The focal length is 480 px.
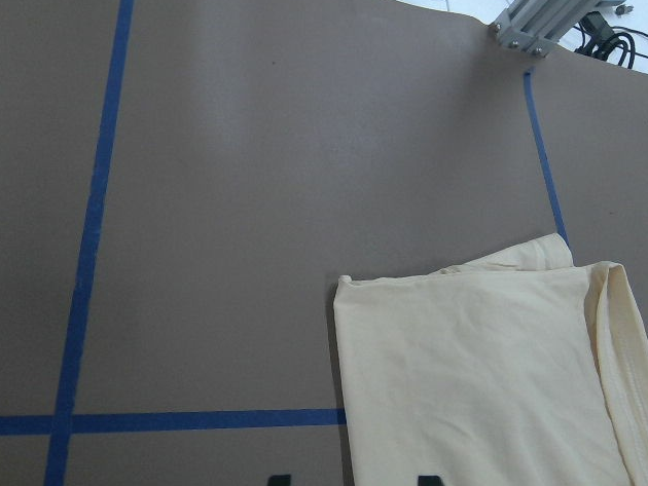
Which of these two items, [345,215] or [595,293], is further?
[595,293]

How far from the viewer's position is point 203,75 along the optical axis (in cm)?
37.7

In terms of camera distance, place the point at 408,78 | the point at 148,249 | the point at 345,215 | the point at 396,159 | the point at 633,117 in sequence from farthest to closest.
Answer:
the point at 633,117 > the point at 408,78 > the point at 396,159 > the point at 345,215 > the point at 148,249

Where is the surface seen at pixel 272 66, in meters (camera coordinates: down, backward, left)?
(-0.149, -0.404, 0.044)

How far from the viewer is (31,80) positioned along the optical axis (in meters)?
0.327

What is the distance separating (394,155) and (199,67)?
0.175 m

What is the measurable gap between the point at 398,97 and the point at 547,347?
0.829 ft

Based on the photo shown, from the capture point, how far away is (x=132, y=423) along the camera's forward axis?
27.2 centimetres

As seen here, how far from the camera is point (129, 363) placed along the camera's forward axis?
283mm

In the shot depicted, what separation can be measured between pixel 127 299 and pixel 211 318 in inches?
2.07

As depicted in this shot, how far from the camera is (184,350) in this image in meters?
0.296

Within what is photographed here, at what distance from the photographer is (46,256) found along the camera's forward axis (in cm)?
29.0

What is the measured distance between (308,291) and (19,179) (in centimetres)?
20.0

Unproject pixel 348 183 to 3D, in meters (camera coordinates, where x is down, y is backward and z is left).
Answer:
(-0.048, -0.386, -0.019)

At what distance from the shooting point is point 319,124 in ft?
1.308

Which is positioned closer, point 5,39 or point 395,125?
point 5,39

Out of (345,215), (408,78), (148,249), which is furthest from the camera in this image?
(408,78)

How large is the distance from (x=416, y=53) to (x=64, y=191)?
13.48 inches

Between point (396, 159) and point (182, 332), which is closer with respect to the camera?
point (182, 332)

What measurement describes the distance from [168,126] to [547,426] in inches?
14.14

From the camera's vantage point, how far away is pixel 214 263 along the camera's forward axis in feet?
1.062

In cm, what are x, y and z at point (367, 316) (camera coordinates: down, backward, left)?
(5.3, -34.3, -3.1)

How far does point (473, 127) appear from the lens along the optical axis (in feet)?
1.512
